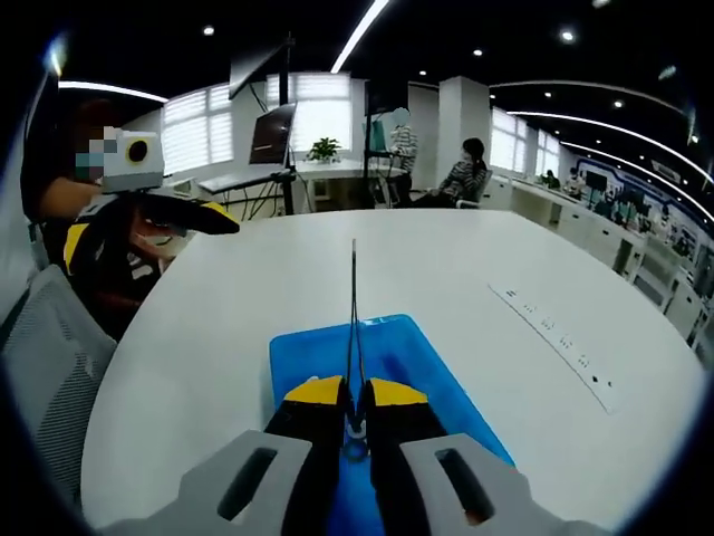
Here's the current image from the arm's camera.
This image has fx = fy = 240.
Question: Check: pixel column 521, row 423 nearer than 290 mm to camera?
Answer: yep

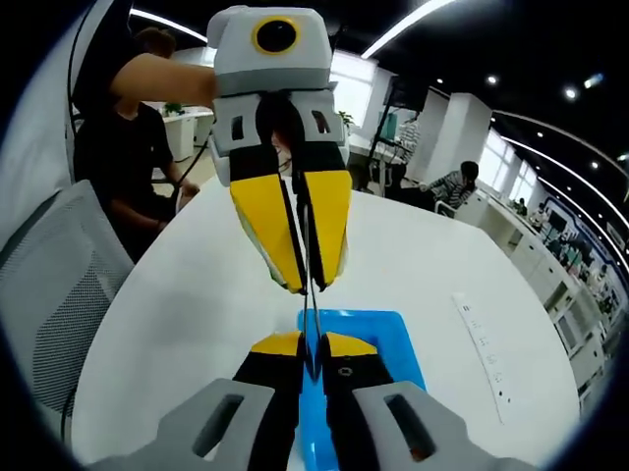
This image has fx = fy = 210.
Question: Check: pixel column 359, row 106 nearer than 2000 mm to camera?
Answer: nope

